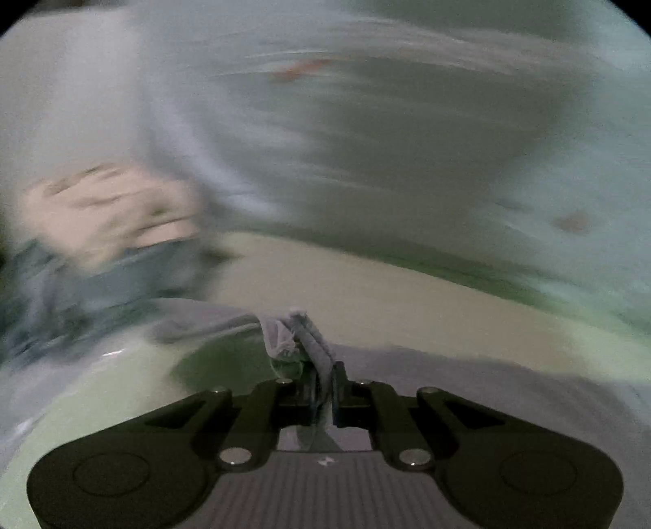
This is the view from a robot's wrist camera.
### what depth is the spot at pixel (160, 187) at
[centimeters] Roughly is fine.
39 centimeters

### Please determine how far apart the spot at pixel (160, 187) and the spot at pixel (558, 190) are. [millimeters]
572 millimeters

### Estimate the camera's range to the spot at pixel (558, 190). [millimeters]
308 millimeters

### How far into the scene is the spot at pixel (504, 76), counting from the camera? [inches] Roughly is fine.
10 inches

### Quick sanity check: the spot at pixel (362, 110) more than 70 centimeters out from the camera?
No

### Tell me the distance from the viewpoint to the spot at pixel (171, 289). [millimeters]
380 millimeters

